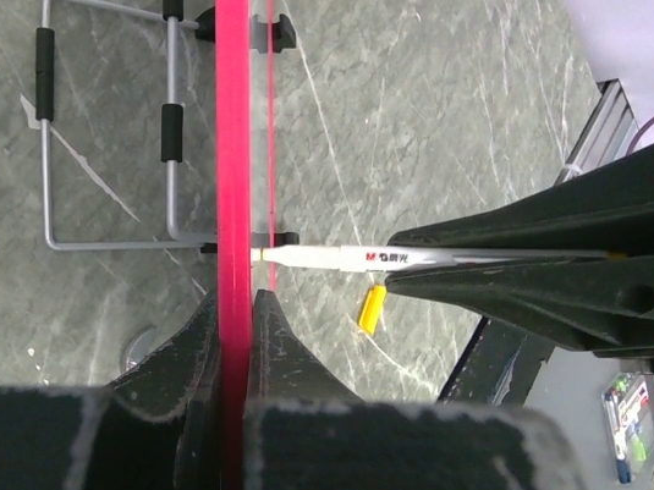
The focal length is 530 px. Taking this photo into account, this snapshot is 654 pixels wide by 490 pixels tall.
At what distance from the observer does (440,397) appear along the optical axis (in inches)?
21.09

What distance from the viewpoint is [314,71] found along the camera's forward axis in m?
0.427

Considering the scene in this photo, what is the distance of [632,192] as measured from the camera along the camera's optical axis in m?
0.157

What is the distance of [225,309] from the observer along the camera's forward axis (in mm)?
101

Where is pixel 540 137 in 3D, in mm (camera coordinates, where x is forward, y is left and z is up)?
(658, -253, 129)

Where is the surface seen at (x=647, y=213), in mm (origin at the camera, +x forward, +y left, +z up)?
(154, -87, 9)

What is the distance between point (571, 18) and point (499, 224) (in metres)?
0.661

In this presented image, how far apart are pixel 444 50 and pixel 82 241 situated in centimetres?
39.9

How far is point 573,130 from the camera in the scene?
713 millimetres

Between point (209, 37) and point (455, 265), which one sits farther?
point (209, 37)

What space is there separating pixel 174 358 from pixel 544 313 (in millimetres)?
142

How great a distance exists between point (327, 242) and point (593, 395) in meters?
0.499

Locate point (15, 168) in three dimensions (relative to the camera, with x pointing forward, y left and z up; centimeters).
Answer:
(28.2, 17.8, 4.4)

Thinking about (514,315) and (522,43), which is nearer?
(514,315)

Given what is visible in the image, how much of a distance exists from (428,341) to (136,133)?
33.5cm

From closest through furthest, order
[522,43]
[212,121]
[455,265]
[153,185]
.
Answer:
[455,265]
[153,185]
[212,121]
[522,43]

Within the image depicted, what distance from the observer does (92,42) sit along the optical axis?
31.0cm

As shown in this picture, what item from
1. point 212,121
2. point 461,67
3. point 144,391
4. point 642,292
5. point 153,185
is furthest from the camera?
point 461,67

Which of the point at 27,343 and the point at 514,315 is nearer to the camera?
the point at 514,315

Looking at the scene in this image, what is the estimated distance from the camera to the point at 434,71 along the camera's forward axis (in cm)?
52.6

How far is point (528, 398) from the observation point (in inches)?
24.83

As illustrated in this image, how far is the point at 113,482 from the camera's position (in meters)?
0.037

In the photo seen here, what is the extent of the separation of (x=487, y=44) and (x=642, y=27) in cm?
28.0
